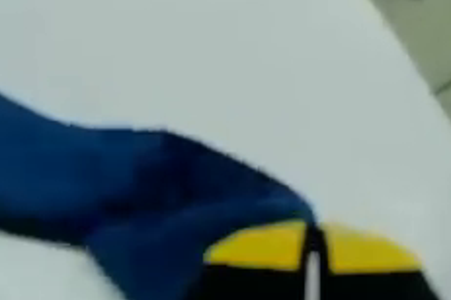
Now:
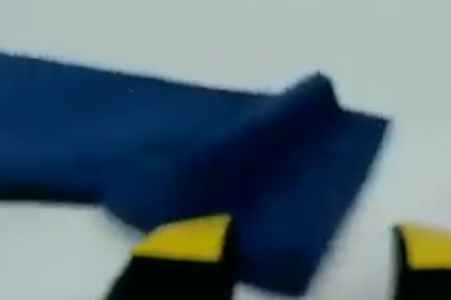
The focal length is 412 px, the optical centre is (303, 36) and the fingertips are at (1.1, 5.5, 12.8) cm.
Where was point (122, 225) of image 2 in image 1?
[101, 272]
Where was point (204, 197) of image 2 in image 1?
[177, 260]
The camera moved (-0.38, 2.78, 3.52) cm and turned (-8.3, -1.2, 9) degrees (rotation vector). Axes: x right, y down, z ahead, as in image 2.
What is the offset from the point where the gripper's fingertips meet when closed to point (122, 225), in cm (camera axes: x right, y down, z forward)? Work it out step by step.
Same point in image 1: (101, 272)
Lens distortion: too large to triangulate
Estimated depth ≈ 14.0 cm
Right of the camera ≈ -7.2 cm
Down from the camera ≈ 7.5 cm
Offset = (right, down, depth) - fingertips = (-7.2, 7.5, 14.0) - (1.1, 5.5, 12.8) = (-8.3, 2.0, 1.2) cm
Would the fingertips close on that exact spot? no
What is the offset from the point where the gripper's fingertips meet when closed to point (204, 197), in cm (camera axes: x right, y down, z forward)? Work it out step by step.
Same point in image 1: (177, 260)
Lens distortion: too large to triangulate
Estimated depth ≈ 13.6 cm
Right of the camera ≈ -3.6 cm
Down from the camera ≈ 5.8 cm
Offset = (right, down, depth) - fingertips = (-3.6, 5.8, 13.6) - (1.1, 5.5, 12.8) = (-4.7, 0.3, 0.8) cm
Would the fingertips close on that exact spot? maybe
